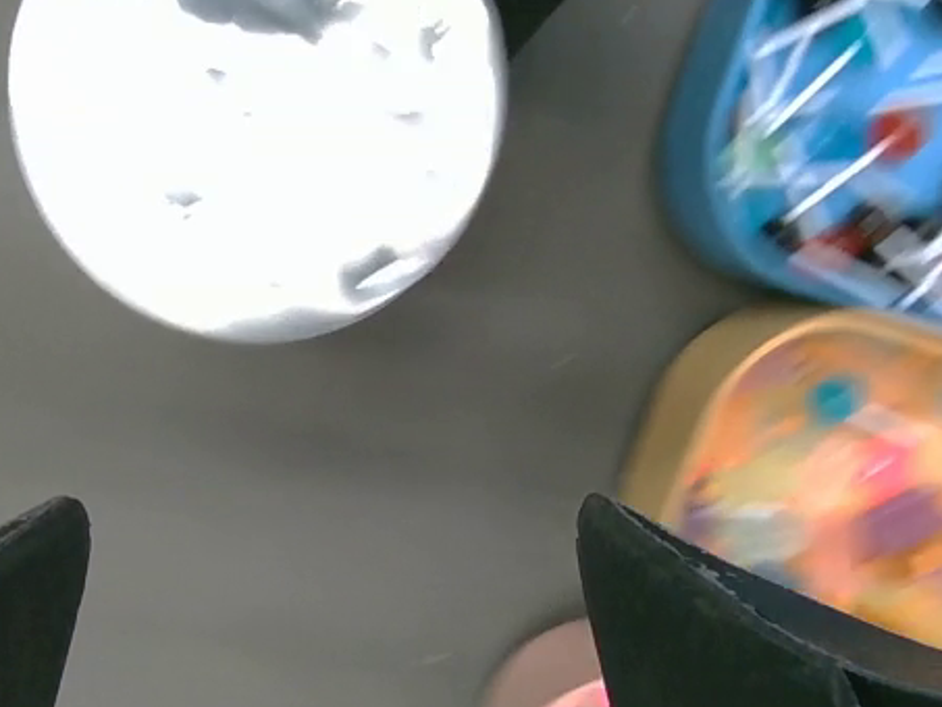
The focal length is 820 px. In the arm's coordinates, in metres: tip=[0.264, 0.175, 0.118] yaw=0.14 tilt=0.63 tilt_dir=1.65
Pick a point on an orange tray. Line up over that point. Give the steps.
Orange tray: at (830, 448)
Going straight down, the gripper lands at: (317, 393)
Error right in the image ≈ 0.160 m
Error up in the image ≈ -0.013 m
Image right, in the arm's axes = (cos(yaw), sin(yaw)) = (cos(0.14), sin(0.14)) = (0.990, 0.140)
Image up, in the arm's axes = (-sin(yaw), cos(yaw)) = (-0.140, 0.990)
Move = error right * image right + error up * image up = 0.160 * (0.990, 0.140) + (-0.013) * (-0.140, 0.990) = (0.160, 0.010) m
Goal = tip + move = (0.264, 0.175) + (0.160, 0.010) = (0.424, 0.185) m
Length of the move = sqrt(0.160^2 + 0.010^2) = 0.160 m
Lined up before the move (within 0.02 m)? 0.160 >= 0.02, so no
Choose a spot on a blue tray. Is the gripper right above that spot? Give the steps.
Blue tray: at (751, 5)
Going straight down, the gripper lands at: (317, 393)
Error right in the image ≈ 0.102 m
Error up in the image ≈ 0.105 m
Image right, in the arm's axes = (cos(yaw), sin(yaw)) = (cos(0.14), sin(0.14)) = (0.990, 0.140)
Image up, in the arm's axes = (-sin(yaw), cos(yaw)) = (-0.140, 0.990)
Move = error right * image right + error up * image up = 0.102 * (0.990, 0.140) + 0.105 * (-0.140, 0.990) = (0.086, 0.118) m
Goal = tip + move = (0.264, 0.175) + (0.086, 0.118) = (0.350, 0.293) m
Length of the move = sqrt(0.086^2 + 0.118^2) = 0.146 m
Lined up (within 0.02 m)? 0.146 >= 0.02, so no
